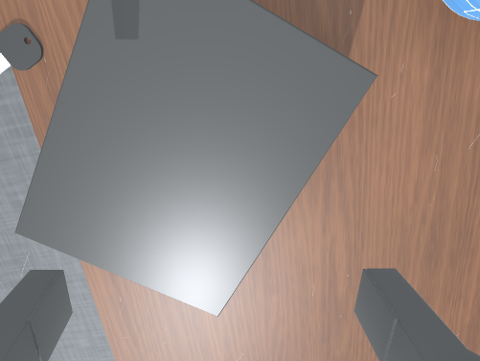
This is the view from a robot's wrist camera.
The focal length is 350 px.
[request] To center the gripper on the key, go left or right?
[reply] left
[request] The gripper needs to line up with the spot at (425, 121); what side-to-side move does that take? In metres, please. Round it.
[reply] 0.13 meters to the right
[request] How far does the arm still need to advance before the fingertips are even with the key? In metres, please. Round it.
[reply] approx. 0.14 meters
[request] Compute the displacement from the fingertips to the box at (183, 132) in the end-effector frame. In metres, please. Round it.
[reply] 0.01 meters to the left / 0.02 meters up / 0.09 meters forward
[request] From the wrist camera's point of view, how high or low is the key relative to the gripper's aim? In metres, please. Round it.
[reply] 0.06 meters up
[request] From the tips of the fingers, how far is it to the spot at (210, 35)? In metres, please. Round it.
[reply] approx. 0.11 meters
